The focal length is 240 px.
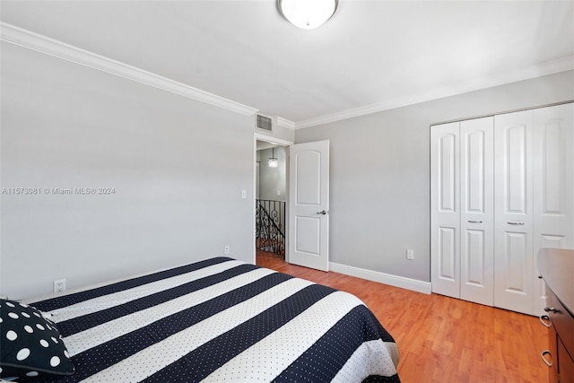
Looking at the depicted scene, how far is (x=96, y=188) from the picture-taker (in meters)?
2.21

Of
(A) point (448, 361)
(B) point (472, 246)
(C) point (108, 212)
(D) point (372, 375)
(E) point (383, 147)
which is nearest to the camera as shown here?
(D) point (372, 375)

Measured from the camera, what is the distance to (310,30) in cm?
180

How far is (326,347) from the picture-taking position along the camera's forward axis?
3.52ft

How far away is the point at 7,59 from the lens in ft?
5.96

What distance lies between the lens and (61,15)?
1687 millimetres

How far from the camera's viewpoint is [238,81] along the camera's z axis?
266 cm

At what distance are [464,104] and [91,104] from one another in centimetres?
379

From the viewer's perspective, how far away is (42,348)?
854 mm

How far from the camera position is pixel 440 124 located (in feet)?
9.39

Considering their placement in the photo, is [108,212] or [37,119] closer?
[37,119]

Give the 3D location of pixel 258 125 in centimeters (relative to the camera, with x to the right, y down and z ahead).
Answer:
(-43, -101, 369)

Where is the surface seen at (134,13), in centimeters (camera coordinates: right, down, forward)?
(-105, -122, 167)

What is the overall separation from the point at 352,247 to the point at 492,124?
2202mm

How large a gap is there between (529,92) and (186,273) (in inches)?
141

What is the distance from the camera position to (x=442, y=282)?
113 inches

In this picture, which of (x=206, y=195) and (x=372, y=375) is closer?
(x=372, y=375)

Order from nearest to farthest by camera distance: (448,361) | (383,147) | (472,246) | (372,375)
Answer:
(372,375) → (448,361) → (472,246) → (383,147)

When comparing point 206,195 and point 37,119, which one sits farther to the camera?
point 206,195

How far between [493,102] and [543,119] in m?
0.44

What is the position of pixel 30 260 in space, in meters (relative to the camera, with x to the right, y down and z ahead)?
(-1.99, 0.54, 1.89)

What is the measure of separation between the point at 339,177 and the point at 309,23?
240cm

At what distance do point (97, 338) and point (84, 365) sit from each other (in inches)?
7.1
